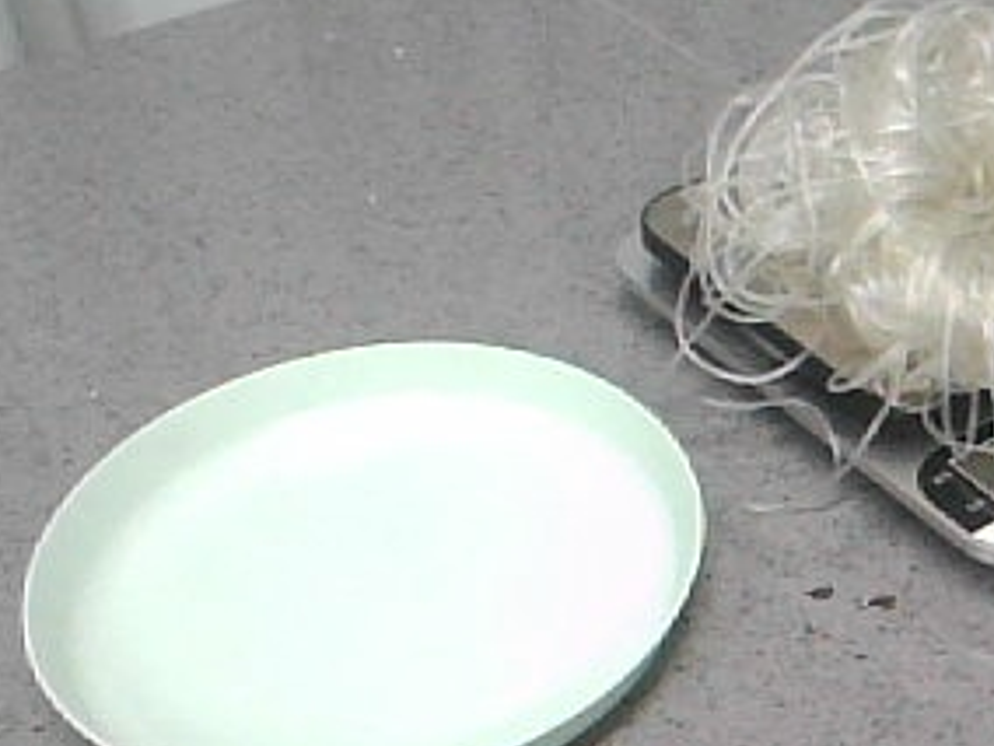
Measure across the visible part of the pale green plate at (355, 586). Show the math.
Physical size ≈ 17.8 cm
Edge pixels: (29, 579), (691, 579)
Size in pixels = 691 - 29 = 662 px
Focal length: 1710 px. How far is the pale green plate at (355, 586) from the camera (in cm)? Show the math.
Distance = focal length · physical size / size in pixels = 1710 · 17.8 / 662 = 46.0 cm
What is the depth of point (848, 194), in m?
0.480
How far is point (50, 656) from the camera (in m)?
0.443
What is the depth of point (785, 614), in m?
0.467
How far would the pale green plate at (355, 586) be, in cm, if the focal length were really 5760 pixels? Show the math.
Distance = focal length · physical size / size in pixels = 5760 · 17.8 / 662 = 154.9 cm
